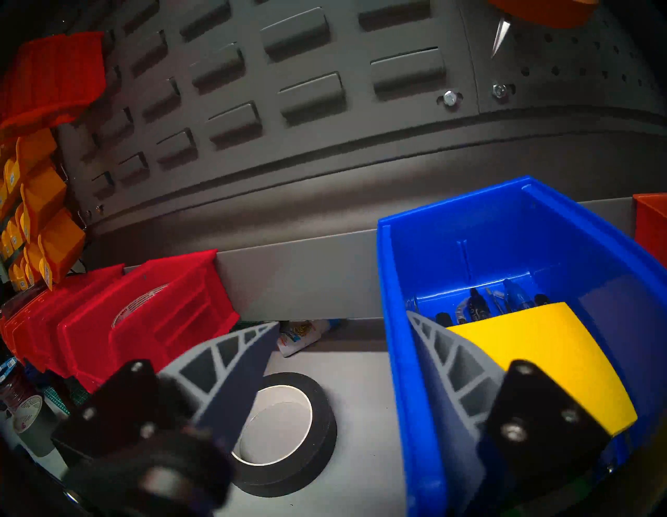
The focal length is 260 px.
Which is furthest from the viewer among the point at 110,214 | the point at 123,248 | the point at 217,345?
the point at 123,248

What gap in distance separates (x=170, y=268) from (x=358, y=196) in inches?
8.35

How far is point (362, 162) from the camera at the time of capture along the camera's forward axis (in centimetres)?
20.3

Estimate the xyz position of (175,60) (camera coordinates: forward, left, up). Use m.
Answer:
(0.193, 0.139, 0.178)

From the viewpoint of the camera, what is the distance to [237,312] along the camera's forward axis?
0.264 m

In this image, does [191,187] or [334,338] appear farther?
[334,338]

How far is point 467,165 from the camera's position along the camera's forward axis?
0.724 feet

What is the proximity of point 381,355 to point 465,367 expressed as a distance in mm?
223

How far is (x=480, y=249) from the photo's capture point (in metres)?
0.179

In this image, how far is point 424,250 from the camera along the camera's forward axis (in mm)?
187

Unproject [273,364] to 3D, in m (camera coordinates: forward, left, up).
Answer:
(0.307, 0.068, -0.135)

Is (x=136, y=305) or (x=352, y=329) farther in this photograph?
(x=352, y=329)

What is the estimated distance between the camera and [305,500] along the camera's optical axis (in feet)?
0.528

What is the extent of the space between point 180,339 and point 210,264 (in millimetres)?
74

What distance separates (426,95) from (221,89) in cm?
16.6

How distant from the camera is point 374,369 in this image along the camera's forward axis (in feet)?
0.870

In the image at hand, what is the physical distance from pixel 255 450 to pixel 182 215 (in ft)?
0.925

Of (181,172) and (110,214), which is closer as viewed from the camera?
(181,172)

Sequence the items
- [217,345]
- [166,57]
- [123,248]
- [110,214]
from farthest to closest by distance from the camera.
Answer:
[123,248], [110,214], [166,57], [217,345]

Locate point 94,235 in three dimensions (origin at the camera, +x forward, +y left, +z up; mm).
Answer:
(330, 354, 32)

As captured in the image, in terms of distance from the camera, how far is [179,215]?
0.318 metres

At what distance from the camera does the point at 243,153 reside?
0.219 metres

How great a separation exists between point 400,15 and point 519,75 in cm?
9.3
